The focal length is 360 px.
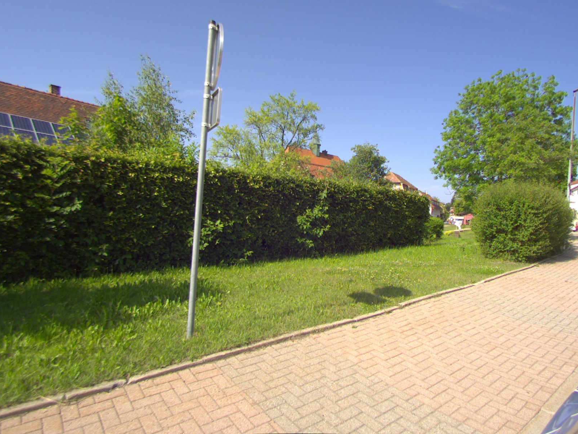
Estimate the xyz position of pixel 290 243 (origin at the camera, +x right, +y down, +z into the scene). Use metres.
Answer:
(0.04, 0.68, 9.48)

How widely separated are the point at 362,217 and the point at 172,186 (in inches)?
249

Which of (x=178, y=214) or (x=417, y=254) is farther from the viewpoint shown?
(x=417, y=254)

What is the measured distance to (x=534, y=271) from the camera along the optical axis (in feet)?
27.0

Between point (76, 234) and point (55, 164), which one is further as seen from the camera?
point (76, 234)

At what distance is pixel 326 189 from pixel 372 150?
20.4m

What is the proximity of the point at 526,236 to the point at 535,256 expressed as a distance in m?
1.57

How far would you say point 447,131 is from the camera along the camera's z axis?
23.7m

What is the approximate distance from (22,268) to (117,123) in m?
5.01

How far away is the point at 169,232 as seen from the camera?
719cm

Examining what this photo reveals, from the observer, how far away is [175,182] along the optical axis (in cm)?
721

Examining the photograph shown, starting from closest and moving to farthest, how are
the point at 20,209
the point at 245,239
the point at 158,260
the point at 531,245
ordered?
the point at 20,209
the point at 158,260
the point at 245,239
the point at 531,245

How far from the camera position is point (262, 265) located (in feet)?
25.5

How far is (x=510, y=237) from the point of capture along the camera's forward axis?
31.8ft

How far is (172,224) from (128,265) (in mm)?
1121

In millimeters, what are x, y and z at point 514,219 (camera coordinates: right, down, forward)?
(6059, 73, 9465)

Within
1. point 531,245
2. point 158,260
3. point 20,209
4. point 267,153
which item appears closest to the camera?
point 20,209

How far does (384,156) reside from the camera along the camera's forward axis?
2828cm

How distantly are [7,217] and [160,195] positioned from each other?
7.76ft

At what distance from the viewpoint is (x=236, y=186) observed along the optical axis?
820 cm

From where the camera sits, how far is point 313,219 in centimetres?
949

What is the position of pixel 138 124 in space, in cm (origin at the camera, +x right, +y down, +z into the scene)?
(-445, -262, 1070)

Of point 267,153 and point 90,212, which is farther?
point 267,153
